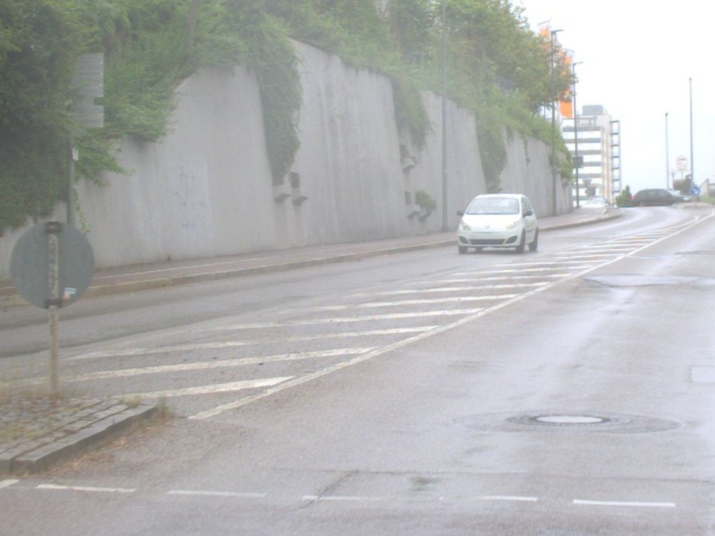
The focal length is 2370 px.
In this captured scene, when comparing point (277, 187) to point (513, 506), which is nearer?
point (513, 506)

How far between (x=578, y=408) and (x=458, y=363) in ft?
16.7

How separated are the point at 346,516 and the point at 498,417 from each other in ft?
17.4

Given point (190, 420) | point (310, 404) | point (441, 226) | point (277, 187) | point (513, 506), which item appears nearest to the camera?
point (513, 506)

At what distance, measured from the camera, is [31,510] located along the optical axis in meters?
11.7

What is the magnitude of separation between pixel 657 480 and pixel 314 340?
1271 centimetres

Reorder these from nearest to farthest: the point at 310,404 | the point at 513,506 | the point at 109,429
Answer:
1. the point at 513,506
2. the point at 109,429
3. the point at 310,404

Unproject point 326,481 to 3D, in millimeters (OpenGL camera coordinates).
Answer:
(-168, -1160, -12985)

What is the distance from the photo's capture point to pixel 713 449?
14860 millimetres

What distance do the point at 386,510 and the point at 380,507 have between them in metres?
0.32

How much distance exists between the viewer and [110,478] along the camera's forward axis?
13088 mm

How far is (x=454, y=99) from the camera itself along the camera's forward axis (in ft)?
252

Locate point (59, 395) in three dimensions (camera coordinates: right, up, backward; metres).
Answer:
(-2.05, -0.87, -16.44)

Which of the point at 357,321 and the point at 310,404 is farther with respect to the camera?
the point at 357,321

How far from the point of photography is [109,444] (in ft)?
46.4

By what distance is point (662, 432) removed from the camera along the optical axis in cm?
1595

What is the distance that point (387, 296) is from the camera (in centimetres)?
3486

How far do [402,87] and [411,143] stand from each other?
1664mm

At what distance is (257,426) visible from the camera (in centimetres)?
1597

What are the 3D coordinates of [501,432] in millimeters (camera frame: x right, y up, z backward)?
(966, -1096, -15927)

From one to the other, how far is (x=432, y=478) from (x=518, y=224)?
45.3 m

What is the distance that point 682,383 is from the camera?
19682 mm
